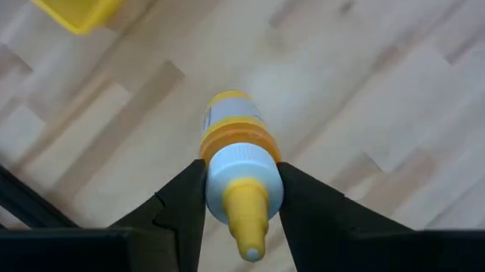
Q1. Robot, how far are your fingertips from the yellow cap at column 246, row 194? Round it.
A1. ~1 inch

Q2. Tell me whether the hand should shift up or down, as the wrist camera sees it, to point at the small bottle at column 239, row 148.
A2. up

